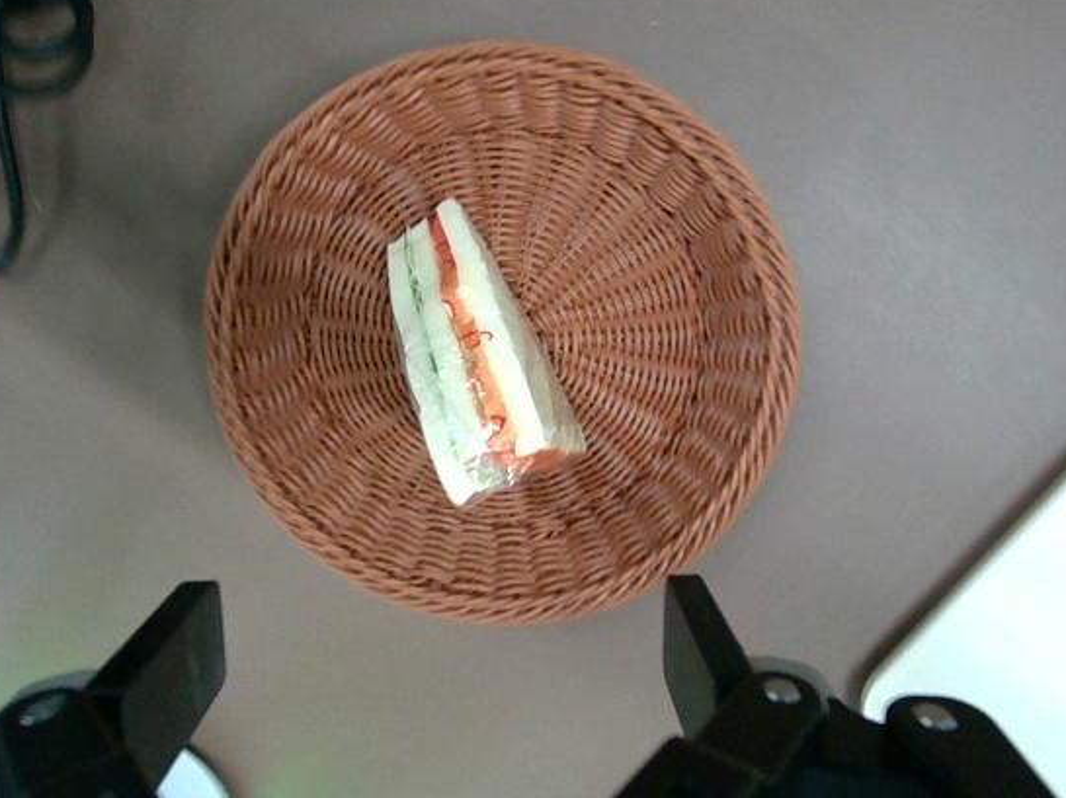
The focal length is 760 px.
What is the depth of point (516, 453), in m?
0.305
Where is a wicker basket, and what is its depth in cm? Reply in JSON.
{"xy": [676, 260], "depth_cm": 39.9}
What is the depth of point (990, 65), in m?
0.386
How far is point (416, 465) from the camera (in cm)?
42.7
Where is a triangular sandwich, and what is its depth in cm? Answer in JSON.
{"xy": [473, 358], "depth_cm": 33.0}
